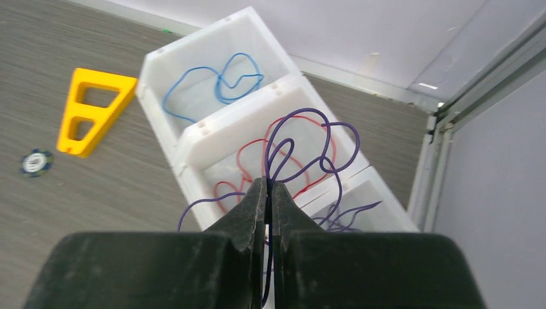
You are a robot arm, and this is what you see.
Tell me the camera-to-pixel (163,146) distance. 334 mm
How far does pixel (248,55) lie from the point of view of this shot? 371 mm
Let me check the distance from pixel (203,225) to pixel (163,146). 108 mm
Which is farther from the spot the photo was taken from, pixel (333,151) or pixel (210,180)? pixel (210,180)
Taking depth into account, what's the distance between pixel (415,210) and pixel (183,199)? 303 mm
